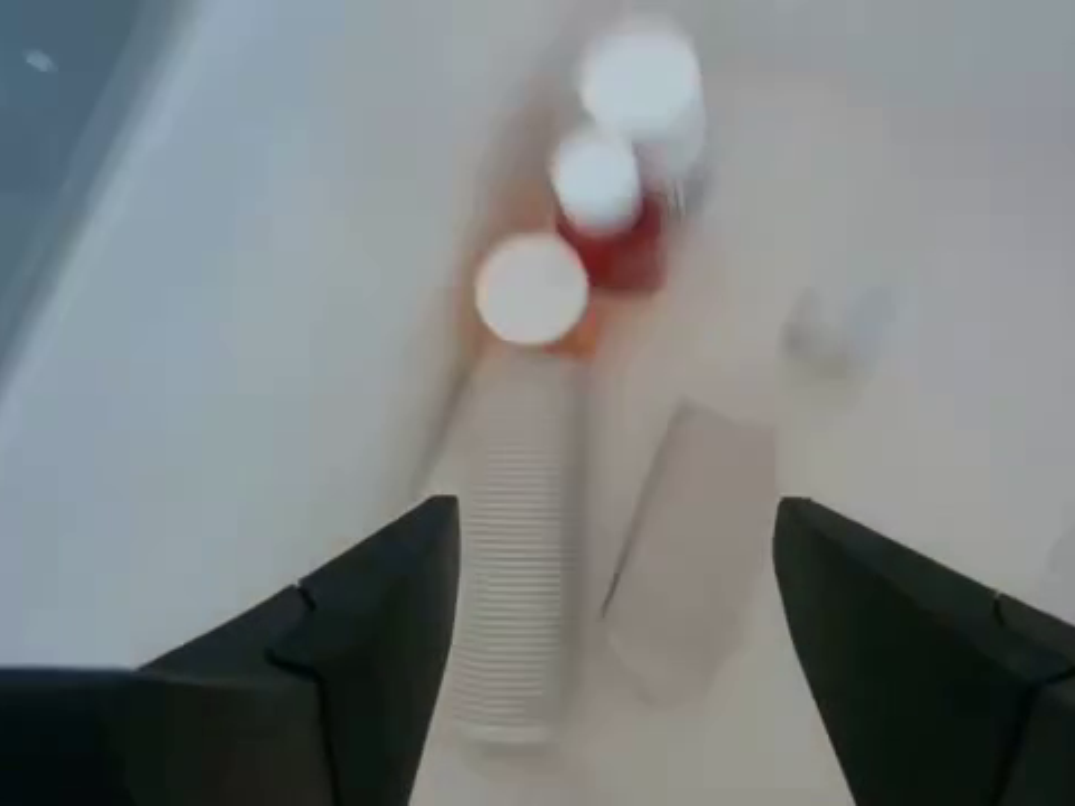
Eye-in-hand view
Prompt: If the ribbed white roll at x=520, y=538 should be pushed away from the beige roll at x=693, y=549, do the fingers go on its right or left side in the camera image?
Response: right

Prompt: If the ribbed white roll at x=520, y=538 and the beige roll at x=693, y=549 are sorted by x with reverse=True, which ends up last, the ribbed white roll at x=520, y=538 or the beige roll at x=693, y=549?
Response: the ribbed white roll

